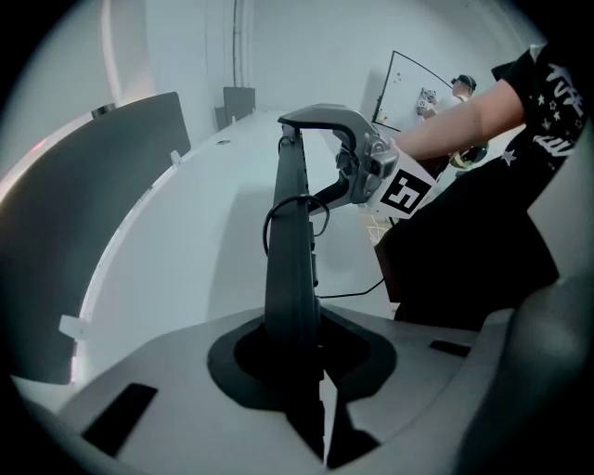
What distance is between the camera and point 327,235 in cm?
25.0

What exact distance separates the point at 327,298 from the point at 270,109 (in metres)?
1.796

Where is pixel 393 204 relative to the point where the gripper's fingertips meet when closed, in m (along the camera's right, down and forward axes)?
(0.123, -0.097, 0.054)

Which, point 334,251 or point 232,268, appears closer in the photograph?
point 232,268

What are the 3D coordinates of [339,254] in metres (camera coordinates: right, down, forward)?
(0.071, 0.030, 0.227)

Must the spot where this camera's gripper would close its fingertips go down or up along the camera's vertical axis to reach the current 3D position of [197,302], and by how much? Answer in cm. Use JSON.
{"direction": "down", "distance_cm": 3.7}

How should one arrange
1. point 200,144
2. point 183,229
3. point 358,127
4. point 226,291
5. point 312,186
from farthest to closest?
point 200,144, point 312,186, point 183,229, point 226,291, point 358,127

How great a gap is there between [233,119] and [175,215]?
0.868 meters

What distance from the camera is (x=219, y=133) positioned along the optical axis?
2.017ft

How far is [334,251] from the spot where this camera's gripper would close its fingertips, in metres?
0.135

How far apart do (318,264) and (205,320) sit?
17.7cm

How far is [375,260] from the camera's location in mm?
228

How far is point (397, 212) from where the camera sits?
171mm

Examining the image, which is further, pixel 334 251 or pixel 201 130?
pixel 201 130

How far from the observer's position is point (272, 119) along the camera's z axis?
851 mm

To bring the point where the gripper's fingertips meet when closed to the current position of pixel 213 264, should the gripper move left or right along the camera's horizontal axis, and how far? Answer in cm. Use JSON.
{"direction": "left", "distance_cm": 13.5}

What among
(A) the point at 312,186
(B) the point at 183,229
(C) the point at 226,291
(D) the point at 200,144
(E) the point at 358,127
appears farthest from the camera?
(D) the point at 200,144

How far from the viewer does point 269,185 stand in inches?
12.72

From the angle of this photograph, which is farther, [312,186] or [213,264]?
[312,186]

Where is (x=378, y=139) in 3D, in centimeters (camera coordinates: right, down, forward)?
(9.5, -11.3, 13.0)

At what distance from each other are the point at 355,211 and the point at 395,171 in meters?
0.166

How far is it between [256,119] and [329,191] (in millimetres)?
1079

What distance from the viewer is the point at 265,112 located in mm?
1080

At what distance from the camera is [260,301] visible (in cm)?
16.9

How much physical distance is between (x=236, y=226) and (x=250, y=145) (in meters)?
0.434

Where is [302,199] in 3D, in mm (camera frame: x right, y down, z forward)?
(4, -29, 108)

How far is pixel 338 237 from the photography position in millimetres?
249
